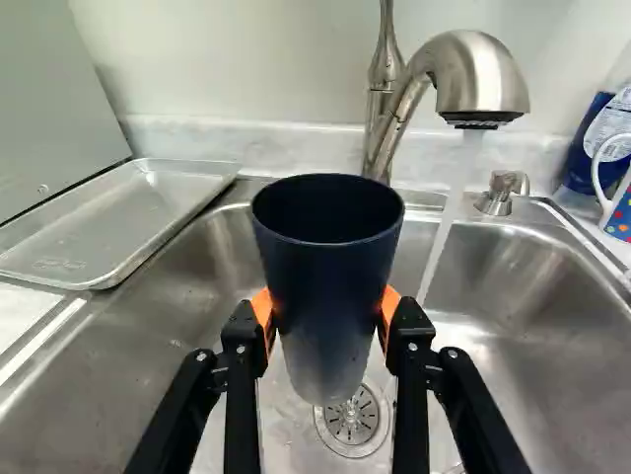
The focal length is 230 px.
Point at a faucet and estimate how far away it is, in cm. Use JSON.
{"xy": [471, 69], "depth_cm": 13.3}
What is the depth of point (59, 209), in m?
0.31
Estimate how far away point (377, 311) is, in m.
0.12
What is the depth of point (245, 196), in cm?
38.8
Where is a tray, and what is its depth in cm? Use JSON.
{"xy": [91, 236], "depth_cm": 27.4}
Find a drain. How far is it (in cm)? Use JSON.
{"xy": [353, 427], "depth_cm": 31.9}
